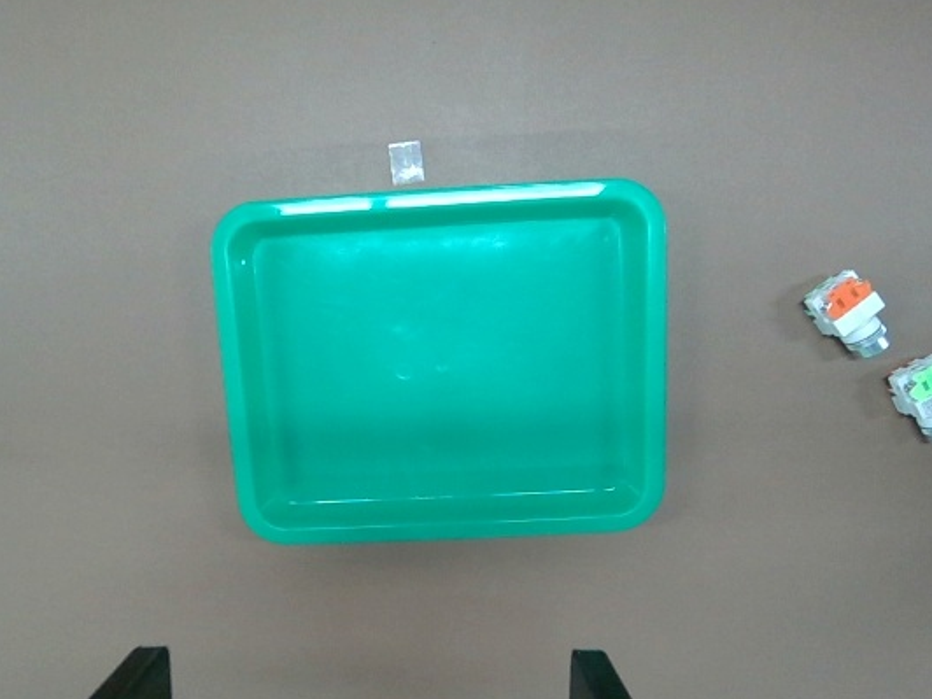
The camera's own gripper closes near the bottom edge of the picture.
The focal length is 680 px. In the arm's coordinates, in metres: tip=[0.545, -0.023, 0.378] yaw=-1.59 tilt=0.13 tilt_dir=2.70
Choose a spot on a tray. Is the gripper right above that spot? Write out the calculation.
Tray: pixel (447, 370)
Where the gripper would land: (427, 387)
Error right in the image ≈ 0.016 m
Error up in the image ≈ 0.013 m
Image right, in the arm's axes = (cos(yaw), sin(yaw)) = (cos(-1.59), sin(-1.59)) = (-0.019, -1.000)
Image up, in the arm's axes = (-sin(yaw), cos(yaw)) = (1.000, -0.019)
Move = error right × image right + error up × image up = 0.016 × (-0.019, -1.000) + 0.013 × (1.000, -0.019) = (0.013, -0.016) m
Goal = tip + move = (0.545, -0.023) + (0.013, -0.016) = (0.558, -0.039) m
Length of the move = √(0.013² + (-0.016)²) = 0.021 m
Lined up (within 0.02 m)? 0.021 ≥ 0.02, so no
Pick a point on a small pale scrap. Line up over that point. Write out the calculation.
Small pale scrap: pixel (407, 169)
Where the gripper would land: (427, 387)
Error right in the image ≈ -0.013 m
Error up in the image ≈ 0.167 m
Image right, in the arm's axes = (cos(yaw), sin(yaw)) = (cos(-1.59), sin(-1.59)) = (-0.019, -1.000)
Image up, in the arm's axes = (-sin(yaw), cos(yaw)) = (1.000, -0.019)
Move = error right × image right + error up × image up = -0.013 × (-0.019, -1.000) + 0.167 × (1.000, -0.019) = (0.167, 0.010) m
Goal = tip + move = (0.545, -0.023) + (0.167, 0.010) = (0.712, -0.013) m
Length of the move = √(0.167² + 0.010²) = 0.167 m
Lined up before moving (within 0.02 m)? 0.167 ≥ 0.02, so no
